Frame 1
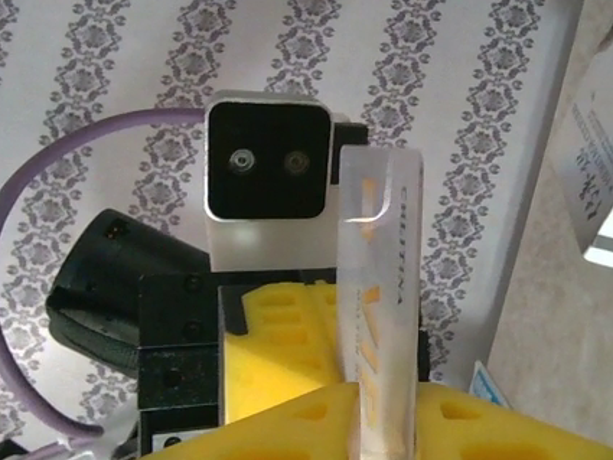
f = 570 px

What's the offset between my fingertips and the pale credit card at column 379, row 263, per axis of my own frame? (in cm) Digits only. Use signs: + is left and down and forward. 0.1, -2.7, 0.3
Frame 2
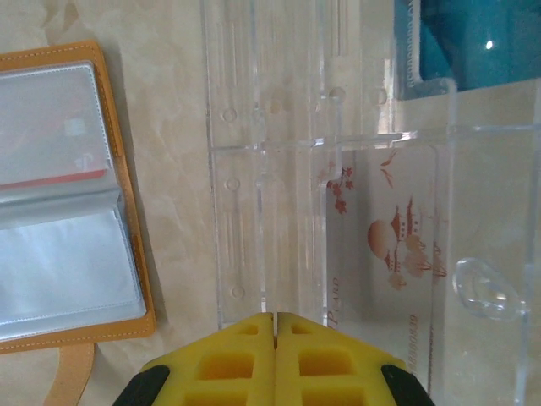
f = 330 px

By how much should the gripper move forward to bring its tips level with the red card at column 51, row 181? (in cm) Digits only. 9.3
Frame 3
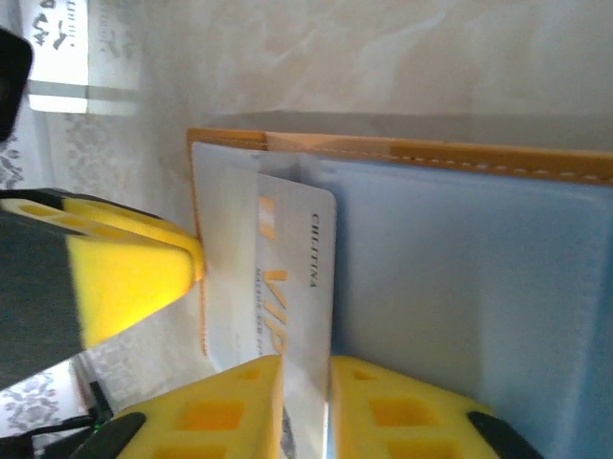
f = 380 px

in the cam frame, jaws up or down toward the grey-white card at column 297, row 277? up
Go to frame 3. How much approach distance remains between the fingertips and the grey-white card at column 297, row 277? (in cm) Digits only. 1.5
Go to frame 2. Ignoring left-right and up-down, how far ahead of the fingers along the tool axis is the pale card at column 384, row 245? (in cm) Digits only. 2.1
